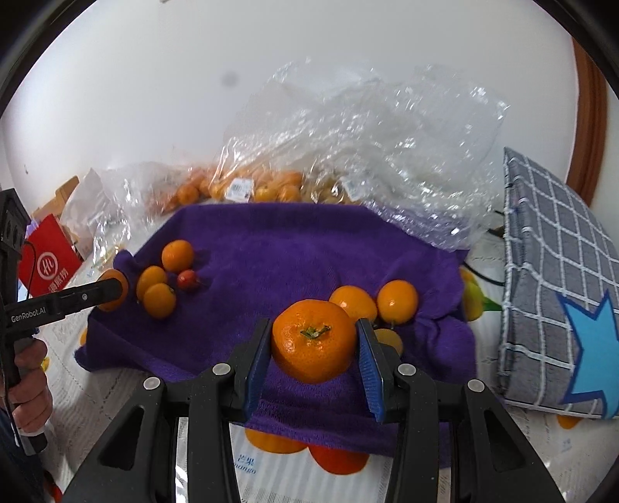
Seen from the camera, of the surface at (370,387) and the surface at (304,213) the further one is the surface at (304,213).
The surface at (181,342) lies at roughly 17.5 centimeters from the camera.
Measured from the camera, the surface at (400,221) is 21.7 centimeters away.
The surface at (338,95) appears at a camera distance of 29.1 centimeters.
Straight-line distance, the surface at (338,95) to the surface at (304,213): 20.4 centimeters.
